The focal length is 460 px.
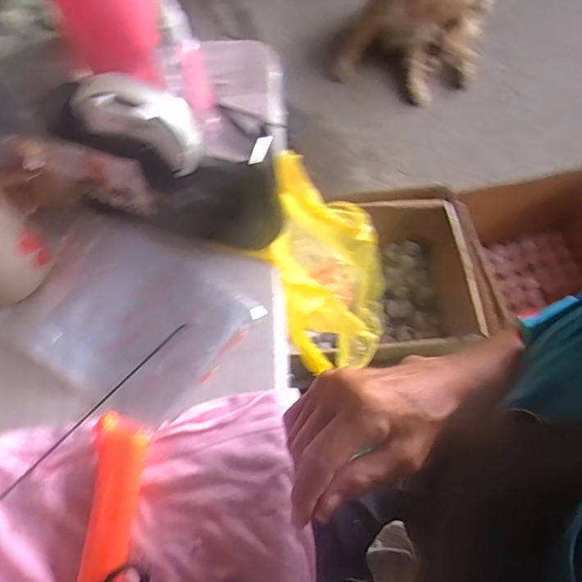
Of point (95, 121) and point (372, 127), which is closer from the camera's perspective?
point (95, 121)

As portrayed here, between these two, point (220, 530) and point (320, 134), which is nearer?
point (220, 530)

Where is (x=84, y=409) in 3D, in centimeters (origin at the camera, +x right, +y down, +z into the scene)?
(-15.8, 9.1, 35.0)

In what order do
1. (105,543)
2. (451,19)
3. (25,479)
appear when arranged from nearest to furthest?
(105,543) → (25,479) → (451,19)

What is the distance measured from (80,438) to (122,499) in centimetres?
6.1

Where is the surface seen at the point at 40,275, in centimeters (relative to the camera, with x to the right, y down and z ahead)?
(-20.7, -1.3, 37.8)

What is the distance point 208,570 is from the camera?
0.303 meters

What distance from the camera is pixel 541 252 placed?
1.084 m

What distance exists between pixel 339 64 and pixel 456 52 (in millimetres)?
354

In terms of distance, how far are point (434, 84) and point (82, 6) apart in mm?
1281

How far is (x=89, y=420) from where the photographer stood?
0.345 m

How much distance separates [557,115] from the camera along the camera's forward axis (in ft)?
4.330

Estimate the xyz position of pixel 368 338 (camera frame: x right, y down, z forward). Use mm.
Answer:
(83, 51, 488)

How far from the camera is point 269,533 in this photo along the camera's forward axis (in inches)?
12.33

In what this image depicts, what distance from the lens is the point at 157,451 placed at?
331 millimetres

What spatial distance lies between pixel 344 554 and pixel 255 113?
445 millimetres

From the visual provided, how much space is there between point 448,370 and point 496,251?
0.874 metres

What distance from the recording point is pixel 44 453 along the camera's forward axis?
0.333m

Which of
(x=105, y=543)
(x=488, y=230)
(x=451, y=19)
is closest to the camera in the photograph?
(x=105, y=543)

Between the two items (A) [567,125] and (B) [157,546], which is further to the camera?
(A) [567,125]

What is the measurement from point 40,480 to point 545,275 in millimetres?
1068

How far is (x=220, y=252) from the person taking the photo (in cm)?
39.5

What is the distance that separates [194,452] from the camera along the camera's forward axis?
33.0cm
